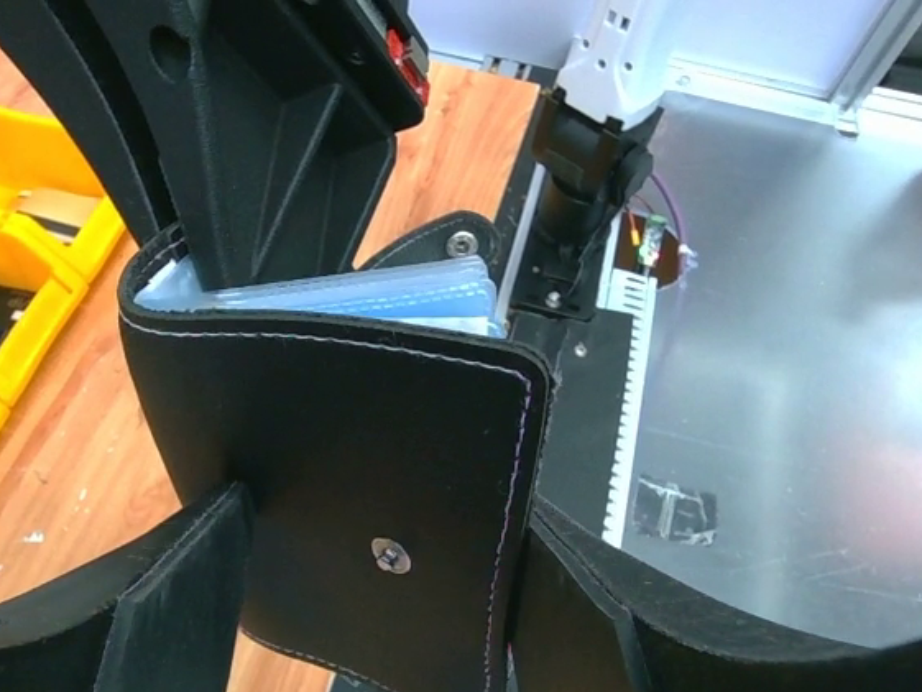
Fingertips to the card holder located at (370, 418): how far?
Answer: 0.044 metres
